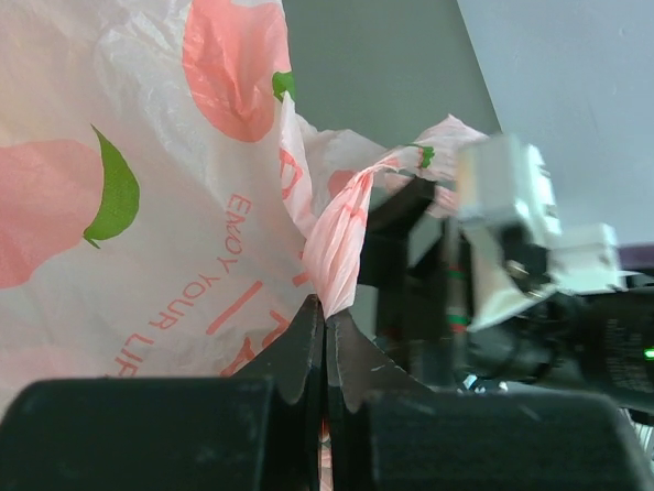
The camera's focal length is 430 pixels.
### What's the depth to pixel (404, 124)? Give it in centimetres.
51.4

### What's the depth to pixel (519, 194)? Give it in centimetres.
14.8

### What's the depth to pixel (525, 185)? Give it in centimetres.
15.0

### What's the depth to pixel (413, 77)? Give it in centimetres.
53.5

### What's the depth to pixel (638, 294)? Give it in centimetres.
19.6

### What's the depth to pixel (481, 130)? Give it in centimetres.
62.8

